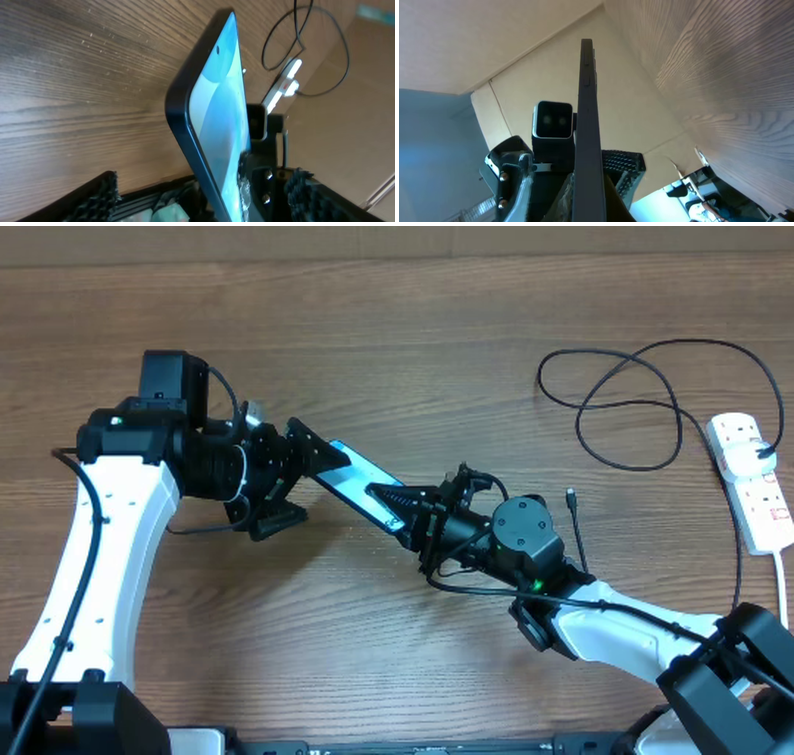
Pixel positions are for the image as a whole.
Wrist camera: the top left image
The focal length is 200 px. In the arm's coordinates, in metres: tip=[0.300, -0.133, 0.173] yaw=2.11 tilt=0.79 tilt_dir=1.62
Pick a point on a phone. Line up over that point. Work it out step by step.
Phone: pixel (215, 117)
Going straight down, the gripper lands at: (195, 181)
Gap right in the image ≈ 0.015 m
Gap up in the image ≈ 0.032 m
Image right, in the arm's axes = (cos(yaw), sin(yaw)) = (cos(2.11), sin(2.11)) = (-0.513, 0.858)
Image up, in the arm's axes = (-sin(yaw), cos(yaw)) = (-0.858, -0.513)
Move = gap right * image right + gap up * image up = 0.015 * (-0.513, 0.858) + 0.032 * (-0.858, -0.513) = (-0.035, -0.004) m
New position = tip + move = (0.300, -0.133) + (-0.035, -0.004) = (0.265, -0.137) m
Distance to move = sqrt((-0.035)^2 + (-0.004)^2) = 0.035 m
Already lined up (within 0.02 m)? 0.035 >= 0.02, so no
